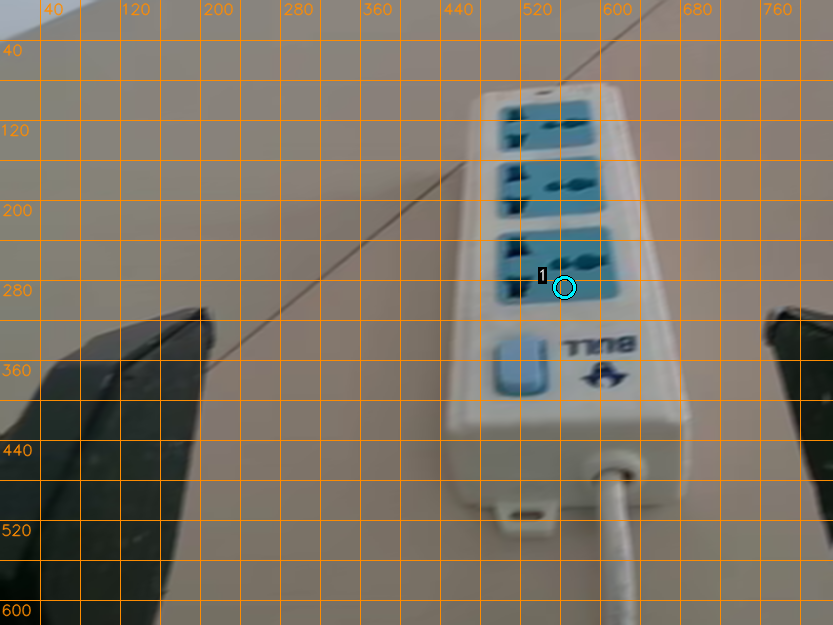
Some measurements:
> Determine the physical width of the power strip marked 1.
About 5.3cm.
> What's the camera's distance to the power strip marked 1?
About 22.6cm.
